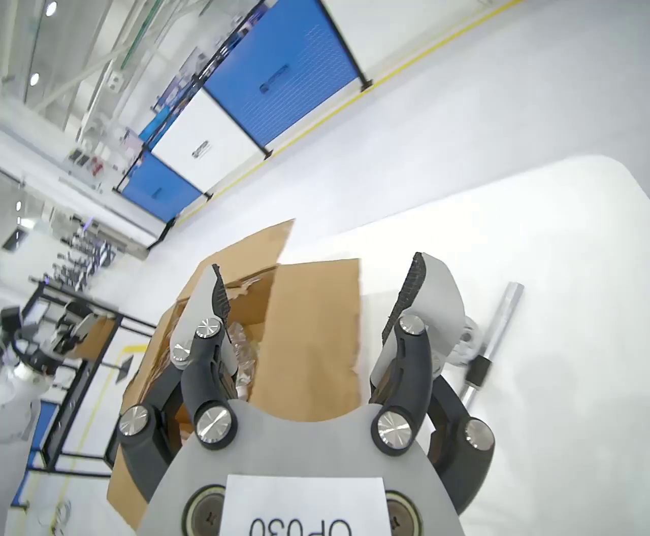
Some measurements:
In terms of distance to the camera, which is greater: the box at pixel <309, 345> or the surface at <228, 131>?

surface at <228, 131>

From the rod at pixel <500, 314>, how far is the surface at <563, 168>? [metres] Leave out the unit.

0.244

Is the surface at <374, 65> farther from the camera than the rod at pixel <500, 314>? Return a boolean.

True

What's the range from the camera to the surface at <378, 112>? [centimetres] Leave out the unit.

203.1

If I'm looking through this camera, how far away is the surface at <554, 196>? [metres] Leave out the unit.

0.308

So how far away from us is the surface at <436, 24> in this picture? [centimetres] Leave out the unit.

192.0

